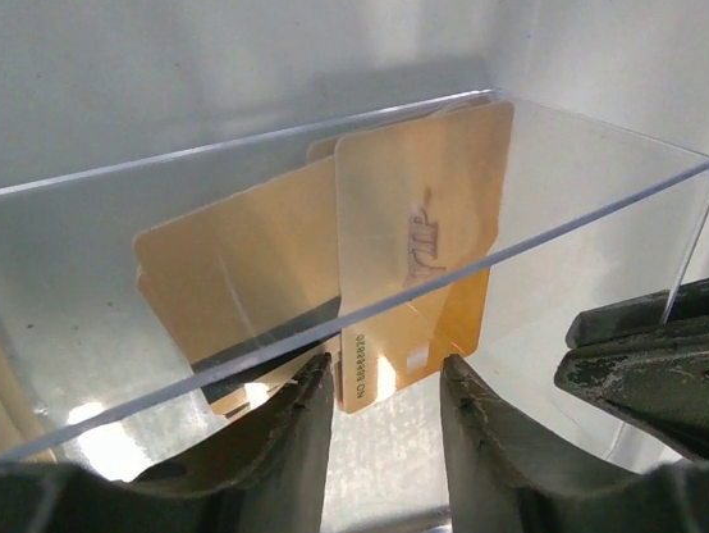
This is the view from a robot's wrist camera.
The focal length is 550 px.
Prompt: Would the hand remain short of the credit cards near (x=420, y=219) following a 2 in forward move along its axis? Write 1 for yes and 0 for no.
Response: 0

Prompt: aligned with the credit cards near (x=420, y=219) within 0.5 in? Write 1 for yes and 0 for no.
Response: 0

